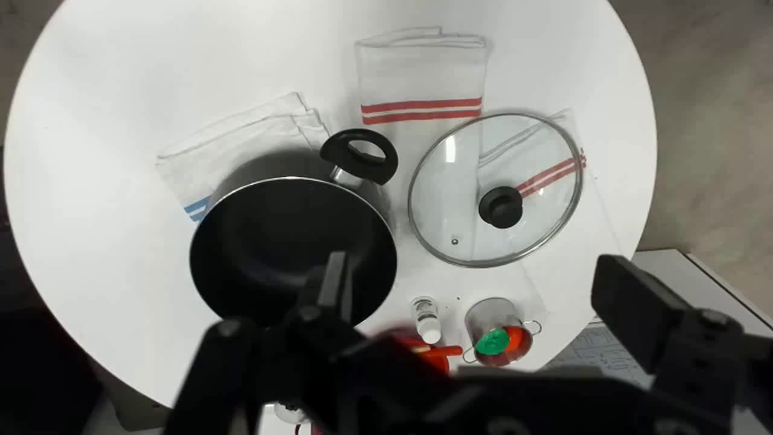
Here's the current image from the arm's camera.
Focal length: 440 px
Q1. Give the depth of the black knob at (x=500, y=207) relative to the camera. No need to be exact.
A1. 0.59 meters

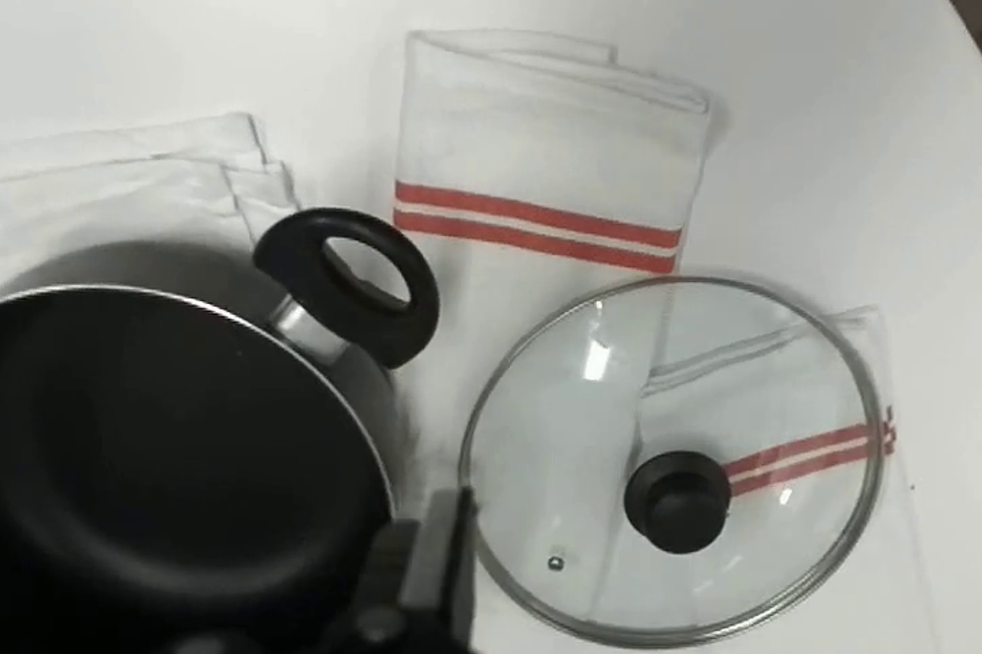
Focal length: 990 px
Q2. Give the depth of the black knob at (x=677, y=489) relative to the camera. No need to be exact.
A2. 0.54 meters

